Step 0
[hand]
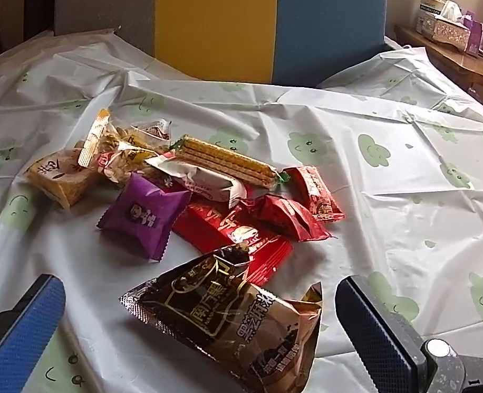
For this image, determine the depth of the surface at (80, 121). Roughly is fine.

14 inches.

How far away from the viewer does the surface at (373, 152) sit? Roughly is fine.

15 inches.

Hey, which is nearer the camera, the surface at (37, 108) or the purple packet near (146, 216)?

The purple packet near (146, 216).

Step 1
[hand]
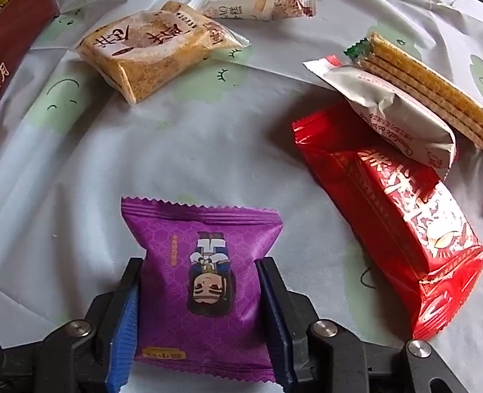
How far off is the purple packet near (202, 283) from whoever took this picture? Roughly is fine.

4 inches.

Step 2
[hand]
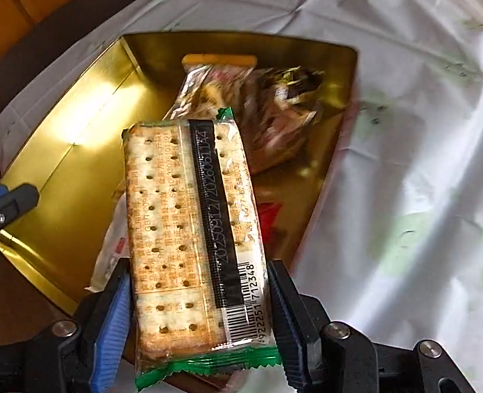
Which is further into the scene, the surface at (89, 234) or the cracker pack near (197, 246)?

The surface at (89, 234).

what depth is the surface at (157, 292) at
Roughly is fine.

4 inches.

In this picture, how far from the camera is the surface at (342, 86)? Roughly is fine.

10 inches.

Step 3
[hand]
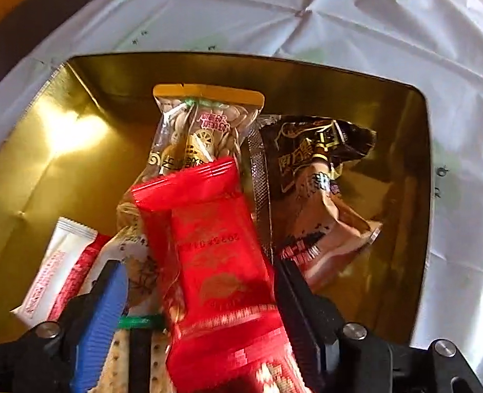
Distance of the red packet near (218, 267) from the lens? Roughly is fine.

5 inches.

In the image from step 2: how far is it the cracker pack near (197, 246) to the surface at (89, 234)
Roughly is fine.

8 inches.

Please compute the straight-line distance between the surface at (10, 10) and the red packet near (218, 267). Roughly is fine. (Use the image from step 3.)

31 inches.

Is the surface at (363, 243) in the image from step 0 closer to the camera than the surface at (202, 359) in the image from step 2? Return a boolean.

False

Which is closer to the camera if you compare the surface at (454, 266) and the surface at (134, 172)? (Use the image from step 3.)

The surface at (454, 266).

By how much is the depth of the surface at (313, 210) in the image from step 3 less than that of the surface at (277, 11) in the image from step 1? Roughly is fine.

2 inches.

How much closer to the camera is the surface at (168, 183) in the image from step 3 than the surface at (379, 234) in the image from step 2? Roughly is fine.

1 inch.

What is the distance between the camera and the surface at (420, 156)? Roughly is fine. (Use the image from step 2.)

9 inches.

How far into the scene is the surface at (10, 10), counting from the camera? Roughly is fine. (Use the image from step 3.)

20 inches.

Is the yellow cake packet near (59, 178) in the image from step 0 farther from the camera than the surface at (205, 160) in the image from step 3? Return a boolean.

True

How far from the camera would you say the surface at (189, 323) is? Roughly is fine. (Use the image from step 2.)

4 inches.

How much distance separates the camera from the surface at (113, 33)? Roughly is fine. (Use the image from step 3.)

13 inches.

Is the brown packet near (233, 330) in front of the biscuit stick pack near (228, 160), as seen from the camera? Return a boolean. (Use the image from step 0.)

True

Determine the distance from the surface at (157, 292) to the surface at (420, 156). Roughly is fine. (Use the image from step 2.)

8 inches.

